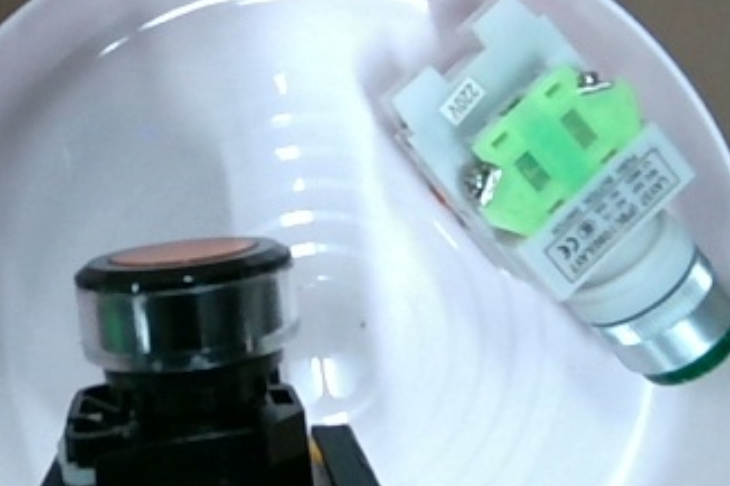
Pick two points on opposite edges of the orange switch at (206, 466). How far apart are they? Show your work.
Actual size ~ 3.4 cm
Edge pixels: (90, 483), (312, 451)
Size in pixels = sqrt((312 - 90)**2 + (483 - 451)**2) = 224 px
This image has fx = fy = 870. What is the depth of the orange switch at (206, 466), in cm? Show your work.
Depth = focal length * actual size / size in pixels = 870 * 3.4 / 224 = 13.2 cm
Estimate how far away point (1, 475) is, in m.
0.178
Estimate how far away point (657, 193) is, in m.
0.163
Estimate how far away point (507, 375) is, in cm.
19.2
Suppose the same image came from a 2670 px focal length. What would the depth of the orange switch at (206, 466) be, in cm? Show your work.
Depth = focal length * actual size / size in pixels = 2670 * 3.4 / 224 = 40.5 cm
